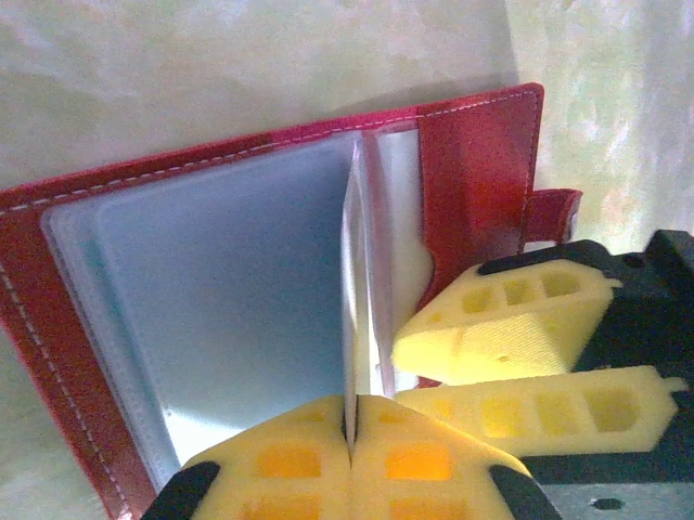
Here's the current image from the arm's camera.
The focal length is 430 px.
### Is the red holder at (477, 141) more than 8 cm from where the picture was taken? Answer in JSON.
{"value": true}

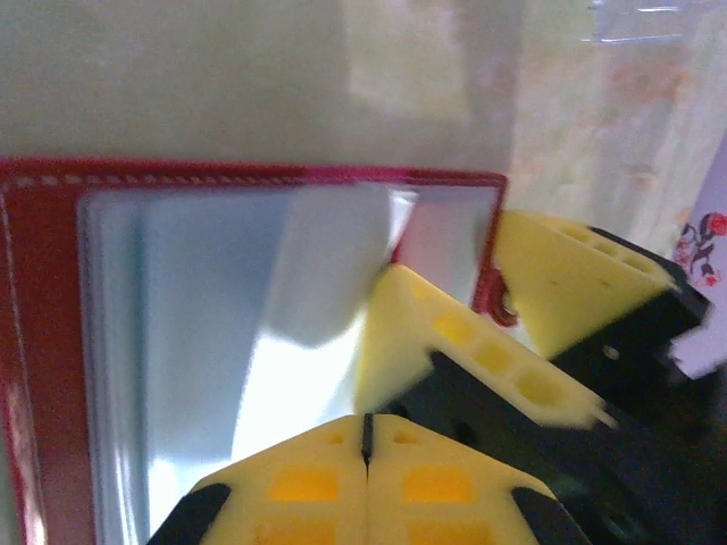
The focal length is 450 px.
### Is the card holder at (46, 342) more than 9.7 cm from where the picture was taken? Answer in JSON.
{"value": false}

